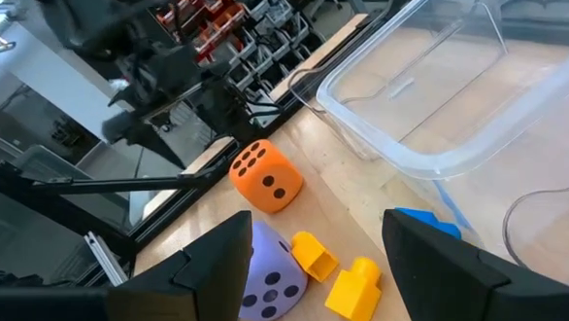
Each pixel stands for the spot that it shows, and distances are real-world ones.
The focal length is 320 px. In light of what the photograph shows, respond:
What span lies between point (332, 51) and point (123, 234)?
60.4 centimetres

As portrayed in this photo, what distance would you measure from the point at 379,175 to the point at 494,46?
0.747ft

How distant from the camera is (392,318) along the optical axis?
271 millimetres

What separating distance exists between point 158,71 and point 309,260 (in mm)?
264

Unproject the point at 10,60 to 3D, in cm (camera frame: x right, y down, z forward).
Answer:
(-361.2, -131.0, 414.6)

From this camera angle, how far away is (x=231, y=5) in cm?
201.5

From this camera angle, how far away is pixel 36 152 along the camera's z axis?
1.057 m

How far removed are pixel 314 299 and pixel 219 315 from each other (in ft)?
0.951

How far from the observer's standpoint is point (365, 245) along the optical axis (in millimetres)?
338

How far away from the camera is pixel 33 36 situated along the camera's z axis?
4.156 m

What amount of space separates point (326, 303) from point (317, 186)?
193 millimetres

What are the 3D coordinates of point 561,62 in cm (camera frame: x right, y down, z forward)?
(29.5, -10.4, 33.3)

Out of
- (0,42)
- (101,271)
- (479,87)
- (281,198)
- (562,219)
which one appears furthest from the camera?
(0,42)

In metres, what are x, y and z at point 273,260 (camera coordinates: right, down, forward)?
(-0.011, 0.100, 0.313)

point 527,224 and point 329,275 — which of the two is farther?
point 329,275

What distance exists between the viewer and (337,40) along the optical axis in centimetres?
73.4

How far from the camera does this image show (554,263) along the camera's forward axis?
0.227 m

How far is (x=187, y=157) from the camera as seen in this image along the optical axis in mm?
3224

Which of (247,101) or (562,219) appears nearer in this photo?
(562,219)

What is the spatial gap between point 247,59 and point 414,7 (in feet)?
6.396

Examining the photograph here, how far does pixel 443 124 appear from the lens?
381mm

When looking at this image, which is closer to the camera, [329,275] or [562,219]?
[562,219]

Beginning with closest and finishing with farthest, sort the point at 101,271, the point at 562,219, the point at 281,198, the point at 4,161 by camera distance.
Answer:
the point at 562,219
the point at 281,198
the point at 4,161
the point at 101,271
